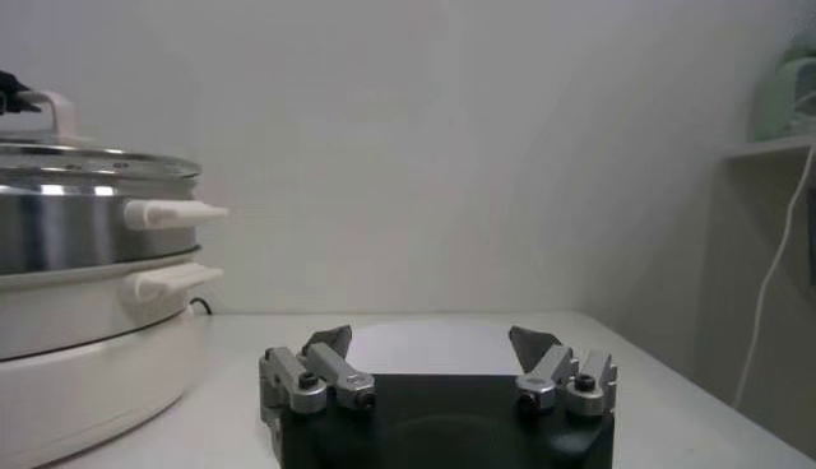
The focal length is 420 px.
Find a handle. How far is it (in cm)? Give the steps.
Position in the image: (148, 214)
Edge pixels: (124, 214), (226, 214)
Span in pixels = 226 − 124 = 102 px
Real span ≈ 8.8 cm
Distance = focal length × real span / span in pixels = 420 × 8.8 / 102 = 36.2 cm
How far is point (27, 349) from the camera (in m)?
0.29
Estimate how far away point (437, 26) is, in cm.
69.9
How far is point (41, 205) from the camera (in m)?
0.29
